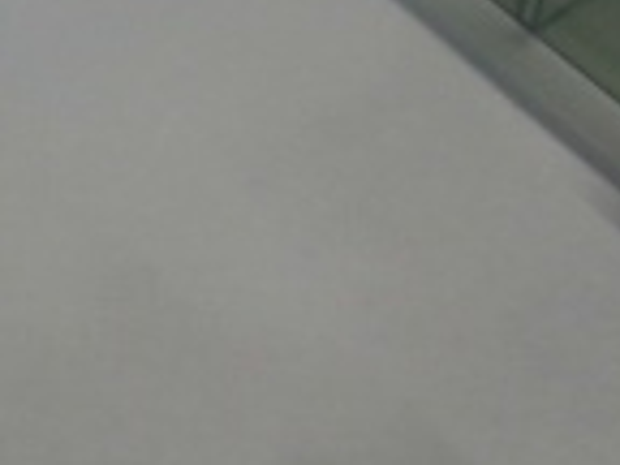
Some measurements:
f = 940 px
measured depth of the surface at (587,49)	0.178 meters
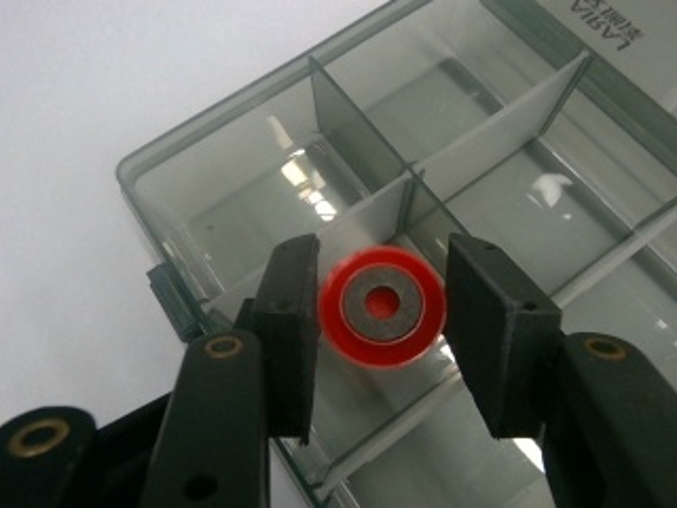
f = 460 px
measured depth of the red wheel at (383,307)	0.090 meters
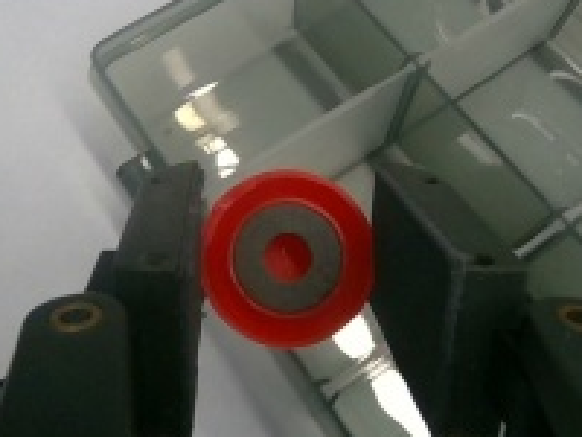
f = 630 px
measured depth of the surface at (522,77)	0.197 meters
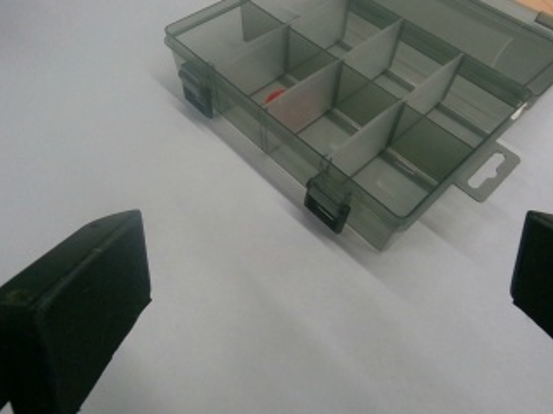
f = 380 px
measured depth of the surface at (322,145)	0.244 meters
